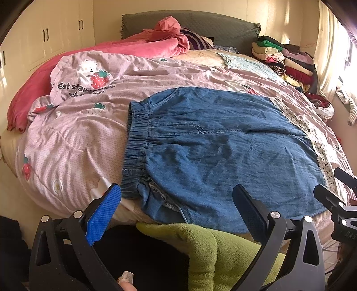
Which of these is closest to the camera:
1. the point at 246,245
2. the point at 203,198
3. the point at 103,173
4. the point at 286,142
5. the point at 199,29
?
the point at 246,245

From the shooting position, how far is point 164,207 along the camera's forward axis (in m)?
0.163

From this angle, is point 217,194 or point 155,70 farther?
point 155,70

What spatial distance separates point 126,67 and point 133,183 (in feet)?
1.567

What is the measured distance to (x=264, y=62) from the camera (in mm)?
1229

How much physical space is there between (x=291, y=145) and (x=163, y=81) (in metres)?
0.406

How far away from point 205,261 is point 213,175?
0.118 m

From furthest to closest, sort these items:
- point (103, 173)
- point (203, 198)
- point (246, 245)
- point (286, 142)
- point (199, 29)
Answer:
point (199, 29), point (286, 142), point (103, 173), point (203, 198), point (246, 245)

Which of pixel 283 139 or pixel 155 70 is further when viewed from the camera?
pixel 155 70

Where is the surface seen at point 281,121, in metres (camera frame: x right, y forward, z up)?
(0.303, 0.311, 0.077)

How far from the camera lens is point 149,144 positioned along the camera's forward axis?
21.5cm

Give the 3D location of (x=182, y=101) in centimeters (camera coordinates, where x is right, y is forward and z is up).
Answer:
(1.1, 29.3, 10.2)

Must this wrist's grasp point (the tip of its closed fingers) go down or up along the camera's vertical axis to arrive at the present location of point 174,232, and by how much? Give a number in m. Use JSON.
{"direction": "down", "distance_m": 0.053}

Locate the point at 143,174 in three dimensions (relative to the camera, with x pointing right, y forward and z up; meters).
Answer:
(-0.046, 0.181, -0.037)

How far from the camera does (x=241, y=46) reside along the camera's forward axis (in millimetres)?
1441

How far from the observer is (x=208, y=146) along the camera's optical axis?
0.222m

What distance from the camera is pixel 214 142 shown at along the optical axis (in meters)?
0.225

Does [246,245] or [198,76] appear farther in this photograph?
[198,76]

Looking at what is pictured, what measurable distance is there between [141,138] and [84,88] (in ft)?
1.072

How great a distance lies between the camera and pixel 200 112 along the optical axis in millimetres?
279

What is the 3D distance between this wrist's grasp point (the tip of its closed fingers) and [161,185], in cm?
4.5

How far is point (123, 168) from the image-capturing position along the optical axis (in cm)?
19.1

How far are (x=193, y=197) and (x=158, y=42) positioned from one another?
946 mm

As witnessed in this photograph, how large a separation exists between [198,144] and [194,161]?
3.1cm

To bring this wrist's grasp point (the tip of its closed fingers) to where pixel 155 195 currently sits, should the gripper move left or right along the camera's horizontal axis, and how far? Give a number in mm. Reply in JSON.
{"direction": "left", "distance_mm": 27}

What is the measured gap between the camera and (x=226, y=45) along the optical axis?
1477 mm

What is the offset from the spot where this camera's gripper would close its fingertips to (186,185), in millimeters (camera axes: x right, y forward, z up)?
(13, 46, -15)
